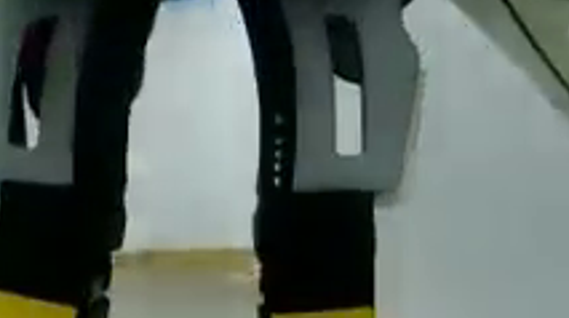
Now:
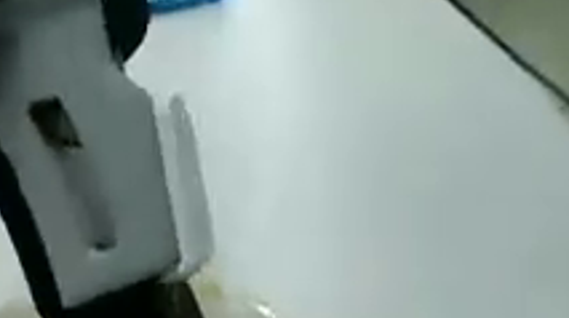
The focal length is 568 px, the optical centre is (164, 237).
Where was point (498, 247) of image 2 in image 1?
[506, 231]
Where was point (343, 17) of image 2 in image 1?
hidden
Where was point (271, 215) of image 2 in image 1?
hidden
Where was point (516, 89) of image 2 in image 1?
[510, 87]
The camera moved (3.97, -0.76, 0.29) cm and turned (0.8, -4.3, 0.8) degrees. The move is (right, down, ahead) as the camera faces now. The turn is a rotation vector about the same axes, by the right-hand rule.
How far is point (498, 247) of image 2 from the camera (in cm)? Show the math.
Match in image 1: (506, 231)
Lens distortion: too large to triangulate
Depth by eye ≈ 26.9 cm
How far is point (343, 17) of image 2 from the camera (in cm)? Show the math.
Match in image 1: hidden, so can't triangulate
Depth by eye ≈ 52.6 cm
